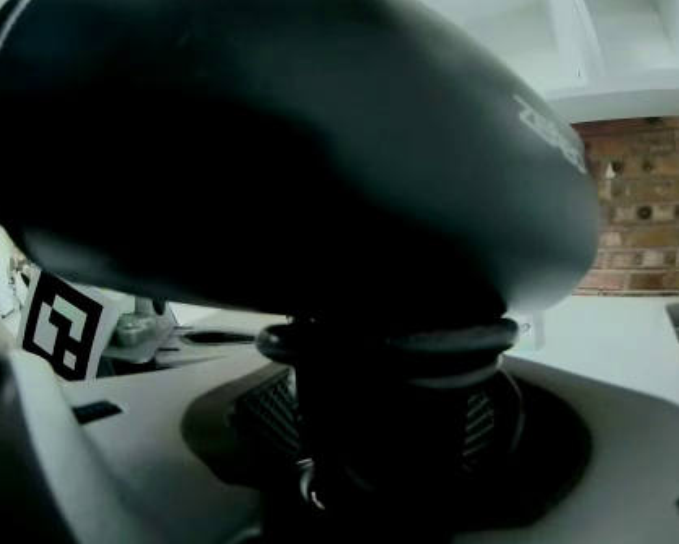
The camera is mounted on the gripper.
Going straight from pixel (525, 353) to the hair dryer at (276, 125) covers 0.626 meters.
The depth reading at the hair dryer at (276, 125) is 0.040 meters.
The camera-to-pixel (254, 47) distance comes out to 0.035 meters.
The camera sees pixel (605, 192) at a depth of 0.358 meters.
